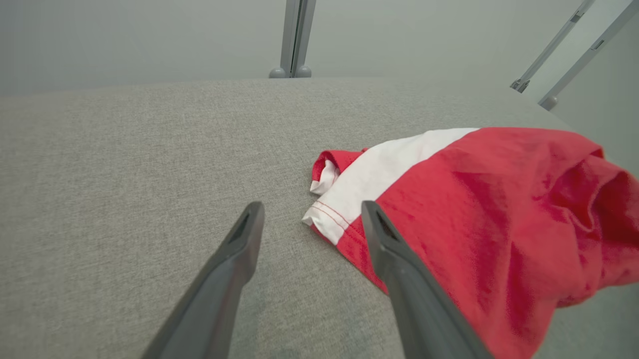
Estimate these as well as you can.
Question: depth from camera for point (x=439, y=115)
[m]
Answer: The depth is 0.326m.

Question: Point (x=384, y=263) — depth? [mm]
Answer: About 81mm.

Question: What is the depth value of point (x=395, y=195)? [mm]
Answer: I'd say 161mm.

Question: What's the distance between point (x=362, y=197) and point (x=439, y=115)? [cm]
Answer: 23.3cm or so.

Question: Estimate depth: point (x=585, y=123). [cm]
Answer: Somewhere near 84.9cm.

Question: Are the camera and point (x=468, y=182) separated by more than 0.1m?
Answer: yep

